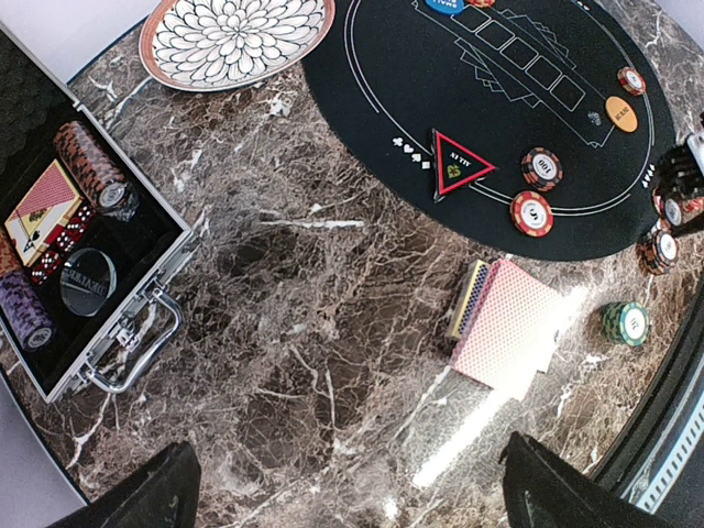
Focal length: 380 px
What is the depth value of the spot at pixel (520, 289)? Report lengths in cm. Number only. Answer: 26
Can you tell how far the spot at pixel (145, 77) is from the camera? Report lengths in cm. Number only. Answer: 34
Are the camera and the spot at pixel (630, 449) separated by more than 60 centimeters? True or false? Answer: false
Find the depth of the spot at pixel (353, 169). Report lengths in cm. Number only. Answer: 32
